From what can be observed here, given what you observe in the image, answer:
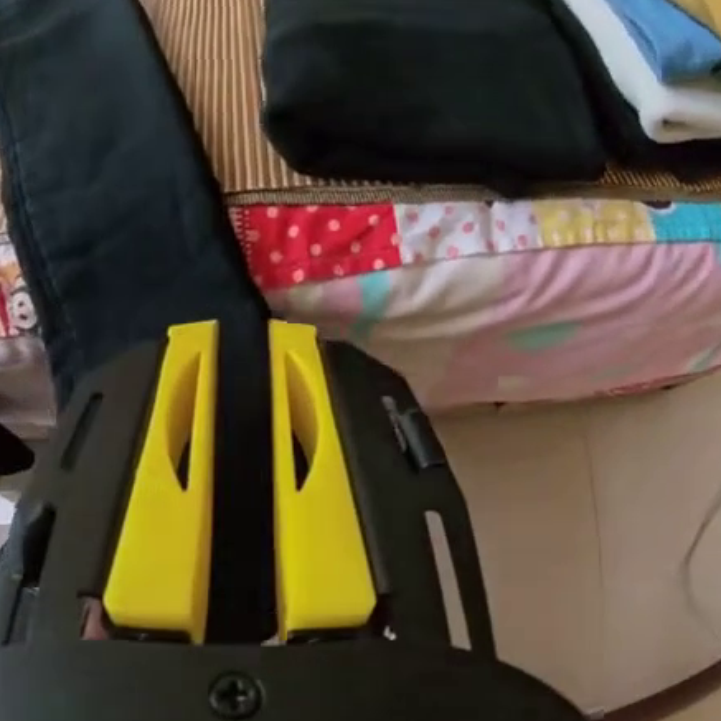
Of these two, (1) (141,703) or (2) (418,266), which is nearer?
(1) (141,703)

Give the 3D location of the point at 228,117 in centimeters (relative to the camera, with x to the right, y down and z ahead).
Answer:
(-10.4, -20.8, 35.3)

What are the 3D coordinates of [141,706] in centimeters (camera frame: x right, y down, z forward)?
(-2.2, 4.0, 4.0)

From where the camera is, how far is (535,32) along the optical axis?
337mm

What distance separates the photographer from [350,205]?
335 mm

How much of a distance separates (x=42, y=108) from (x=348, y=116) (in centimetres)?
30.0

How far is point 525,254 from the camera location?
0.349 m

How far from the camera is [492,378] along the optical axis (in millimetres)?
540

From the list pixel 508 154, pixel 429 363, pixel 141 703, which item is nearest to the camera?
pixel 141 703

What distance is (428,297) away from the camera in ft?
1.152

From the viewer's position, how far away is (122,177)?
11.94 inches

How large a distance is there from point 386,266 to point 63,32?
45.7 cm

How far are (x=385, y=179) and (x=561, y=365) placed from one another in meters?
0.303

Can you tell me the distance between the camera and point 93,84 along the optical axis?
1.110ft

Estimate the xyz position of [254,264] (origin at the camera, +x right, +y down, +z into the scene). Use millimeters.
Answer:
(-74, -68, 320)

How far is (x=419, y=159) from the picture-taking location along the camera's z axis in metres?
0.322

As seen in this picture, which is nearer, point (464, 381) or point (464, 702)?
point (464, 702)

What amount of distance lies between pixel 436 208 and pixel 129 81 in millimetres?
298

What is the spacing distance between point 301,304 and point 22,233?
0.230 m

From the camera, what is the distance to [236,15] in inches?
16.22

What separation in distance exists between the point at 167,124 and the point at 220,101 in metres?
0.064

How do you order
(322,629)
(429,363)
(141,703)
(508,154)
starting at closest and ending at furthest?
(141,703) → (322,629) → (508,154) → (429,363)

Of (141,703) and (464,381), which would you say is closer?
(141,703)
